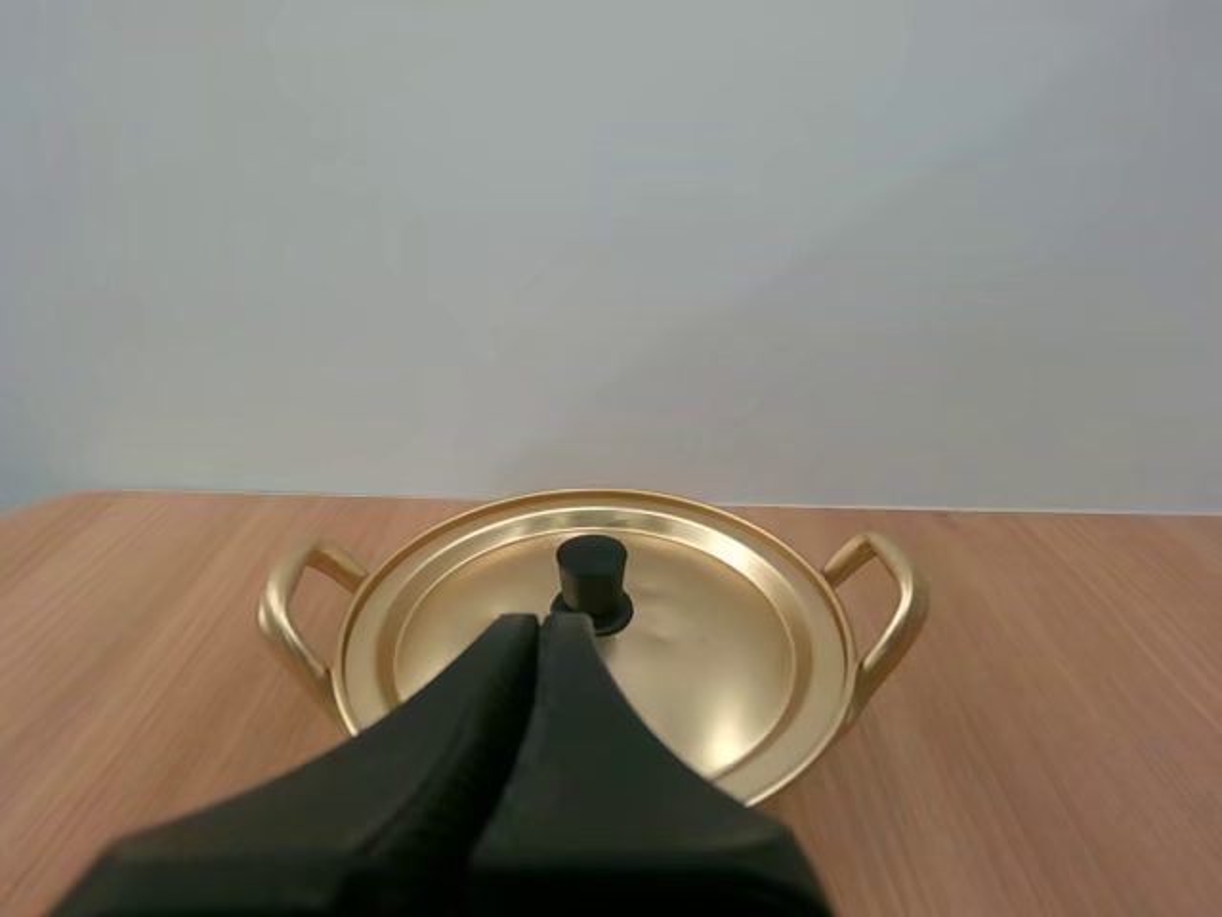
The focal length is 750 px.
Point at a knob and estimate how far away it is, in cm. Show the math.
Position in the image: (590, 575)
Edge pixels: (560, 585), (623, 585)
Span in pixels = 623 - 560 = 63 px
Actual span ≈ 2.0 cm
Depth = focal length * actual span / span in pixels = 750 * 2.0 / 63 = 23.8 cm
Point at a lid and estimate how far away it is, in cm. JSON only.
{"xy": [737, 650], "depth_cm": 24.2}
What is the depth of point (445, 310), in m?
0.391
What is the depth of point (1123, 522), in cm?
44.2
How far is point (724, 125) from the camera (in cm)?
35.1
